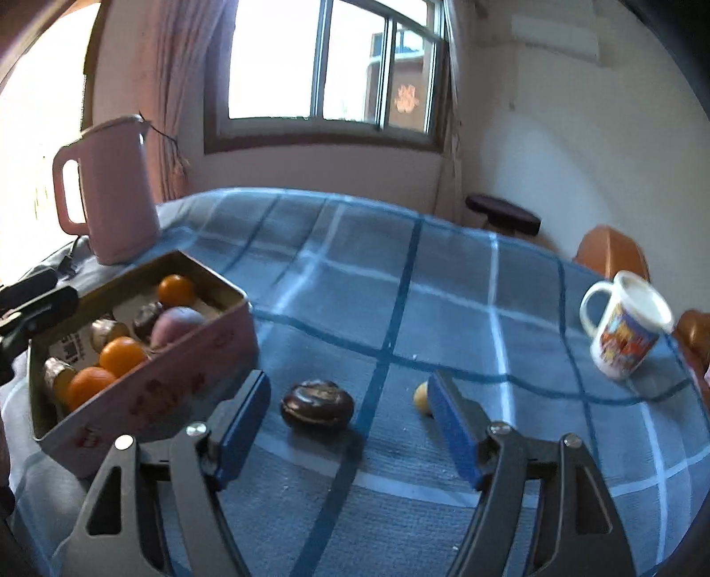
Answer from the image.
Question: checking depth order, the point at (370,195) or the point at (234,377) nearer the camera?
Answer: the point at (234,377)

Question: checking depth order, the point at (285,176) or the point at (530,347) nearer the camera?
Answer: the point at (530,347)

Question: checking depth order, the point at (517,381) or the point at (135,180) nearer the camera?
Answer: the point at (517,381)

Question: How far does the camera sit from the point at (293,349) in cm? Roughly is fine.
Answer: 21 cm

